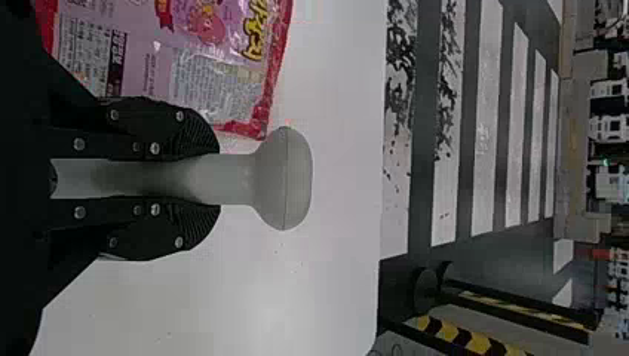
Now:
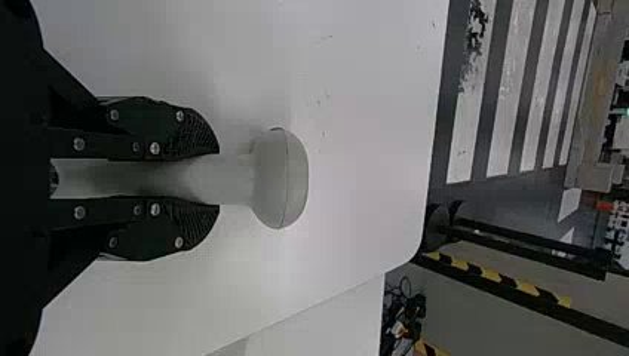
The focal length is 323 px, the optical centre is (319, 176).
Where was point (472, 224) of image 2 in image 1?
[461, 285]
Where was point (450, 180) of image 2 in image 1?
[435, 242]
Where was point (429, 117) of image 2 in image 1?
[372, 237]
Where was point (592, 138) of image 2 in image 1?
[575, 189]
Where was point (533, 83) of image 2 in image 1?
[507, 145]
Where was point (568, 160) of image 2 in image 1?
[554, 213]
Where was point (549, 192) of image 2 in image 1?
[540, 244]
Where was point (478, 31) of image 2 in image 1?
[448, 106]
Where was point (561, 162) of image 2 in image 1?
[547, 215]
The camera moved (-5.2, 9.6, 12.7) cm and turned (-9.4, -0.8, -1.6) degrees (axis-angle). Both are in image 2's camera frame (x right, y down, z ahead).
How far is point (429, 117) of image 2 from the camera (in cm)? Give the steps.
In image 1: (372, 237)
Lens distortion: small
Corrected for the turn = (372, 237) rotated by (9.4, 0.8, 1.6) degrees = (375, 185)
Shift in y = 185 - 117 = 68 px
Pixels from centre = 185 - 176 = 9 px
Depth = (focal length · move down - pixels from centre · move ahead) / shift = (323 · 9.6 - 9 · 12.7) / 68 = (3100.8 - 114.3) / 68 = 2986.5 / 68 = 43.9 cm
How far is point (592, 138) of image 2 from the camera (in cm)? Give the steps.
In image 1: (575, 189)
Lens distortion: small
Corrected for the turn = (575, 189) rotated by (9.4, 0.8, 1.6) degrees = (584, 143)
Shift in x = 584 - 592 = -8 px, too small to triangulate
Depth ≈ 551.9 cm
